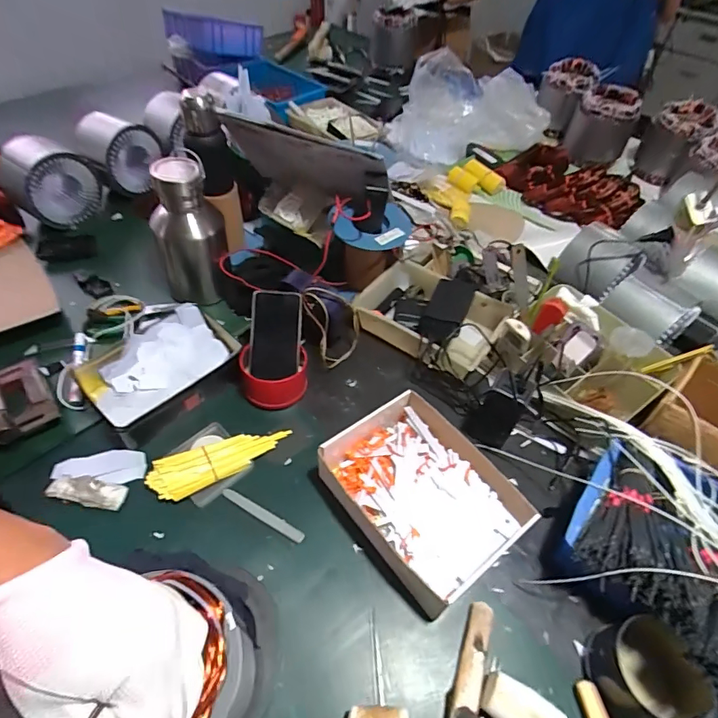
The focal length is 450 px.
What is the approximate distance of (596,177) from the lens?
1.11 meters

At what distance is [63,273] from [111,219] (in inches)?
7.09

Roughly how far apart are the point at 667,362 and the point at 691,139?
77.1 cm

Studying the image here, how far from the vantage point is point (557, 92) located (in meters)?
1.32

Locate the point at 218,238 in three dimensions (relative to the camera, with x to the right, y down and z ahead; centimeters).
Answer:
(-25.4, -21.7, 81.7)

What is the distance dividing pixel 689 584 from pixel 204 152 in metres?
0.92

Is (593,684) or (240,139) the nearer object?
(593,684)

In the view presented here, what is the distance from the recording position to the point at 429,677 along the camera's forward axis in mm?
506

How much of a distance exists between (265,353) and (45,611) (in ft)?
1.66

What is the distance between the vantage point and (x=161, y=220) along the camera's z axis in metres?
0.75

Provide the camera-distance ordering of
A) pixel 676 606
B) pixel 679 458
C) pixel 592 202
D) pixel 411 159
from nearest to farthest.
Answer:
pixel 676 606 → pixel 679 458 → pixel 592 202 → pixel 411 159

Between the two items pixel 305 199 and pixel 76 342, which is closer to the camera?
pixel 76 342

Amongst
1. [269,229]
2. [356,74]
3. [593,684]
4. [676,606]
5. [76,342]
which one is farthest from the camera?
[356,74]

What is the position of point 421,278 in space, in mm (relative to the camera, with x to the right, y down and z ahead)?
(124, -159, 893)

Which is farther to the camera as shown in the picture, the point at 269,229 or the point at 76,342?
the point at 269,229

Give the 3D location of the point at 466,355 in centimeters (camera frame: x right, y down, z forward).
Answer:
(19.3, -0.5, 81.3)

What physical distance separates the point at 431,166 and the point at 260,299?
0.66 metres

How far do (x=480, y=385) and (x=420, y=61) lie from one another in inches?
36.68

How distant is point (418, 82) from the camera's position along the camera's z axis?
1229 mm

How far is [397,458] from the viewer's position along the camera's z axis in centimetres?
64.2

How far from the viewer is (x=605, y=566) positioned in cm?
51.0

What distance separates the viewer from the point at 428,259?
0.91 m

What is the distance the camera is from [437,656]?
51.8cm
